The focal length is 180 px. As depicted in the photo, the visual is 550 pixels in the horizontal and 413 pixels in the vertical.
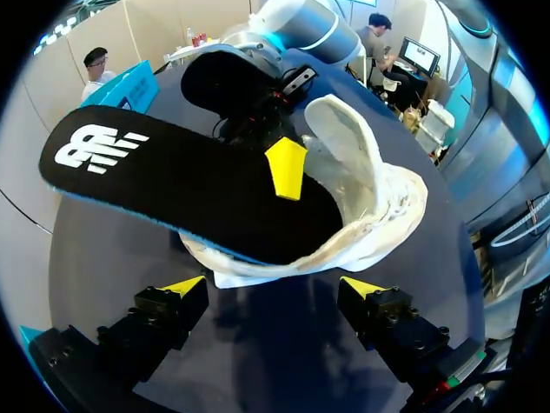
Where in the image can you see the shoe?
(362, 196)

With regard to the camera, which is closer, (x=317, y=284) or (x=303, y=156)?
(x=303, y=156)

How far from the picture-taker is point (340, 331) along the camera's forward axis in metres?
0.158

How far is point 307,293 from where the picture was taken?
0.594 feet

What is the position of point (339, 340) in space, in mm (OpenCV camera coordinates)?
(71, 146, 153)

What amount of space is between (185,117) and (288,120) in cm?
31.8

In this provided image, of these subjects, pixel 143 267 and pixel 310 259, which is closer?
pixel 310 259

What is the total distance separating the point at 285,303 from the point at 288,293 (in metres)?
0.011

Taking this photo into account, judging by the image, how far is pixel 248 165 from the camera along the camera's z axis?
112 millimetres

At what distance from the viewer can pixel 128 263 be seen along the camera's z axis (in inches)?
7.57

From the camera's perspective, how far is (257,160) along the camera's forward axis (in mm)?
118

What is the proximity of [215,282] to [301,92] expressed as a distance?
0.703ft

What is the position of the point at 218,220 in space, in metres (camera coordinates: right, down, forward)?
(-0.028, 0.007, 0.087)

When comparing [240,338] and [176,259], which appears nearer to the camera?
[240,338]

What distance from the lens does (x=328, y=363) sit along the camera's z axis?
0.140 m

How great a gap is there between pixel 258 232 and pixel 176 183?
1.97 inches

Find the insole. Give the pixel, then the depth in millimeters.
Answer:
(170, 176), 77 millimeters

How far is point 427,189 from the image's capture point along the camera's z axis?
0.241 metres

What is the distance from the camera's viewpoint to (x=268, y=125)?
14.2cm
